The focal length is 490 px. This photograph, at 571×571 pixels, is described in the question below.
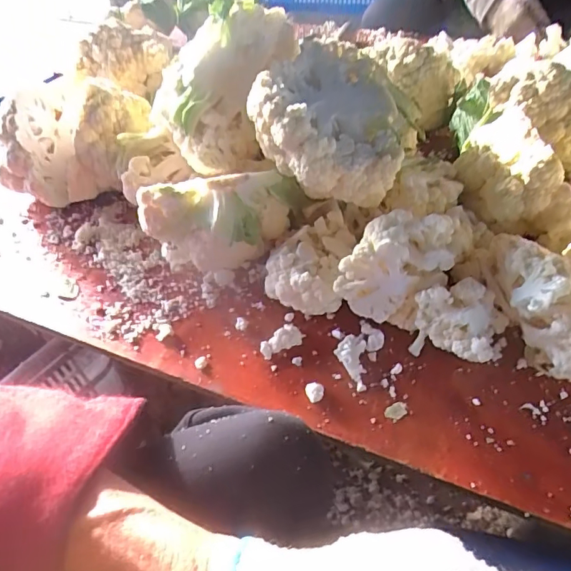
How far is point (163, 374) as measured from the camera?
1.396ft

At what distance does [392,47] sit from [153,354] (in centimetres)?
47.9

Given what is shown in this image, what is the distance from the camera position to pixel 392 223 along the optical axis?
0.40 m

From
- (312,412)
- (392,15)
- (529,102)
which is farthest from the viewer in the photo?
(392,15)

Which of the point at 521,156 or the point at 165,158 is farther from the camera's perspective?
the point at 165,158

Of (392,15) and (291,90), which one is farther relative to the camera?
(392,15)

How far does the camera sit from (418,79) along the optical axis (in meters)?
0.61

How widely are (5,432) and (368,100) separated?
0.38 m

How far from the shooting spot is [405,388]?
398 millimetres

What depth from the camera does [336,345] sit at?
0.43m

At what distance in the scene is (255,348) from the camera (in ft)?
1.42

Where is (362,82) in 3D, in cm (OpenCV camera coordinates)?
(7.3, -19.1, 46.2)

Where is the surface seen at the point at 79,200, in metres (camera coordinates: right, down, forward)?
(-0.249, -0.102, 0.591)

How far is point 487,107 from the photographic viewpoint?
0.54 m

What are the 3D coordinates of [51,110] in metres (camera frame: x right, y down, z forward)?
(-0.293, -0.219, 0.613)

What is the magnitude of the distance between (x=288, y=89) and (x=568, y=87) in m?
0.32

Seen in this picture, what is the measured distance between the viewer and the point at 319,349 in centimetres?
43.0

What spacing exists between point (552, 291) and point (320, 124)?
23.2 cm

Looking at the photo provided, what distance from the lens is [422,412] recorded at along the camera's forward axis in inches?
15.08

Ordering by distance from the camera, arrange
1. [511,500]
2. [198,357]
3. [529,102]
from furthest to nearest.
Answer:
[529,102], [198,357], [511,500]

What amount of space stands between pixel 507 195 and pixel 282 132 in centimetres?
21.1

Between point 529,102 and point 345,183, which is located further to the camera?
point 529,102

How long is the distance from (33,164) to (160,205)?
209mm
